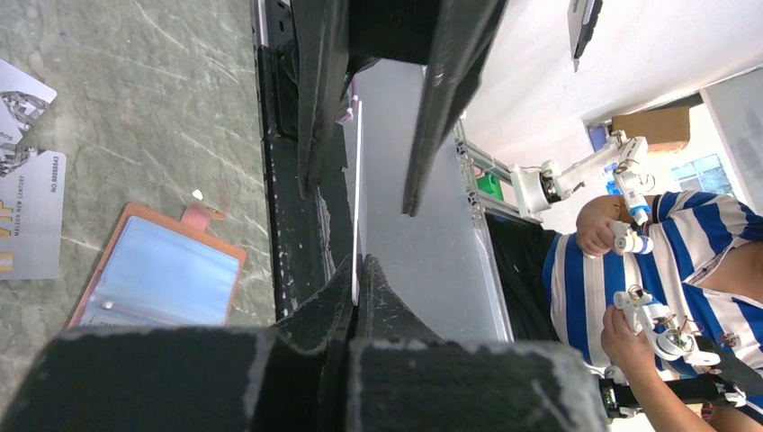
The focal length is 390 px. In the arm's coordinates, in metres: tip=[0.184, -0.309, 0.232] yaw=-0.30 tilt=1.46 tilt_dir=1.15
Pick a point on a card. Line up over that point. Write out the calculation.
Card: pixel (32, 168)
Where the gripper would land: (141, 342)
Gap right in the image ≈ -0.100 m
Gap up in the image ≈ 0.096 m
Image right, in the arm's axes = (cos(yaw), sin(yaw)) = (cos(-0.30), sin(-0.30)) = (0.955, -0.296)
Image up, in the arm's axes = (-sin(yaw), cos(yaw)) = (0.296, 0.955)
Move = gap right · image right + gap up · image up = -0.100 · (0.955, -0.296) + 0.096 · (0.296, 0.955) = (-0.067, 0.121) m
Target = tip + move = (0.184, -0.309) + (-0.067, 0.121) = (0.117, -0.188) m
Length of the move = √((-0.067)² + 0.121²) = 0.138 m
Already lined up (within 0.02 m)? 0.138 ≥ 0.02, so no
